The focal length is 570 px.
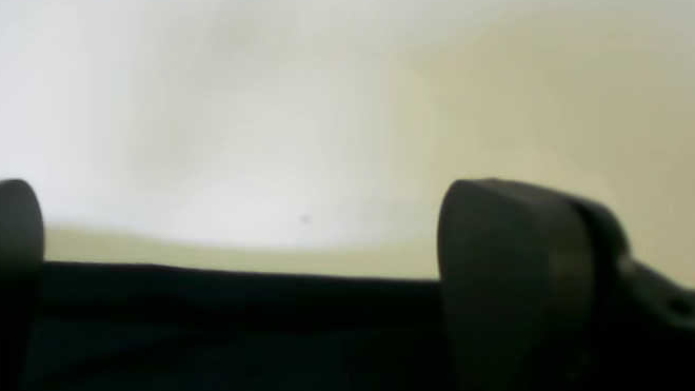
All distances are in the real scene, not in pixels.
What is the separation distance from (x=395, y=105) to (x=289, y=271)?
2.83 inches

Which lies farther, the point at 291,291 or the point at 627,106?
the point at 627,106

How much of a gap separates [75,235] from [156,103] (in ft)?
0.185

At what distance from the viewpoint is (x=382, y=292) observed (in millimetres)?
160

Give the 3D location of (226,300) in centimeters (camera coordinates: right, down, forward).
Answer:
(-3.2, 2.8, 14.9)

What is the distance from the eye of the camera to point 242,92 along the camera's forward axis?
8.21 inches

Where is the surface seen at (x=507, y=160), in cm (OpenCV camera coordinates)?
(5.2, -1.1, 20.5)

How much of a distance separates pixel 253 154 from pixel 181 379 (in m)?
0.086

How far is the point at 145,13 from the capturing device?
221mm

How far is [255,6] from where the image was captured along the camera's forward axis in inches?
8.87

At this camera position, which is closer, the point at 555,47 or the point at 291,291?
the point at 291,291

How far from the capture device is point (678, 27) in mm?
236

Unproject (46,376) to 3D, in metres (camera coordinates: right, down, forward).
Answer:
(-0.078, 0.047, 0.135)

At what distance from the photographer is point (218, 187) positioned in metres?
0.191

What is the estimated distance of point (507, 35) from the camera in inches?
8.98

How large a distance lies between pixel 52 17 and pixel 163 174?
0.280 ft

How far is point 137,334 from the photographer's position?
14.2 centimetres

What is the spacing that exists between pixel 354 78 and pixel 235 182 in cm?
5.9

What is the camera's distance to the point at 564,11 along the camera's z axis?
23.5cm

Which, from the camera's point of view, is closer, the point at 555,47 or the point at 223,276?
the point at 223,276
